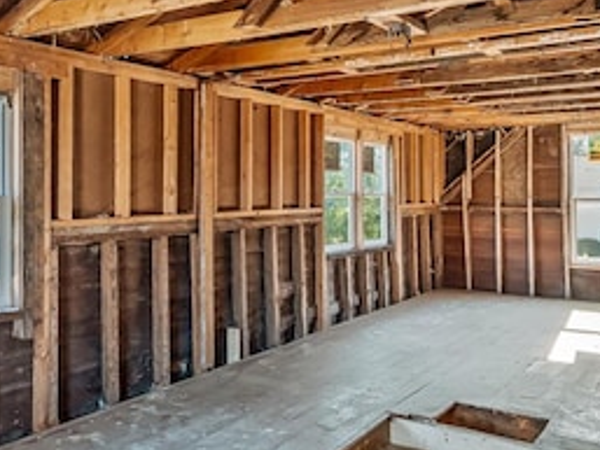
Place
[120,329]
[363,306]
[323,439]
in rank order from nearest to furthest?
[323,439], [120,329], [363,306]

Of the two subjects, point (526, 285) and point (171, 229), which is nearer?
point (171, 229)

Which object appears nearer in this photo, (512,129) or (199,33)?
(199,33)

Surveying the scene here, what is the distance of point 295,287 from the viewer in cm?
615

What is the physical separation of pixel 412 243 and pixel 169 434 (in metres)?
5.46

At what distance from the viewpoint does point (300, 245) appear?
6182mm

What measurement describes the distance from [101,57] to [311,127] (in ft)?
8.87

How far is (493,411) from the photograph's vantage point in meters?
3.95

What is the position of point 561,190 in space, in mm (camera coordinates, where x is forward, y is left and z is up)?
(8189, -3463, 471)

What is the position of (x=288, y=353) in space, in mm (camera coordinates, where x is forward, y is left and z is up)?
(5494, 93, -1108)

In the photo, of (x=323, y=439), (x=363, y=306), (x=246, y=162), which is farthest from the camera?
(x=363, y=306)

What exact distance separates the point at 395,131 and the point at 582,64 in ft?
12.4

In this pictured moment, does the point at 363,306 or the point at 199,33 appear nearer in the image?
the point at 199,33

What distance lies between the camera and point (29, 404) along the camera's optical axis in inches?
150

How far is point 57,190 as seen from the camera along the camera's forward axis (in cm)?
400

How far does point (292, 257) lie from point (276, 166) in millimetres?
927

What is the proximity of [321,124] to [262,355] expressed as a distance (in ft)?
8.22

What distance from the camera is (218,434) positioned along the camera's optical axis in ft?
12.0

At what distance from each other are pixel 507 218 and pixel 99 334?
622 cm

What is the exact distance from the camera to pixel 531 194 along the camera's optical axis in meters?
8.40

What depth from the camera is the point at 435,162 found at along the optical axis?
889 cm

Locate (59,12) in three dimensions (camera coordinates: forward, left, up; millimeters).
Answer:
(3351, 1274, 1134)

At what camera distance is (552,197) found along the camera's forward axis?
830 centimetres
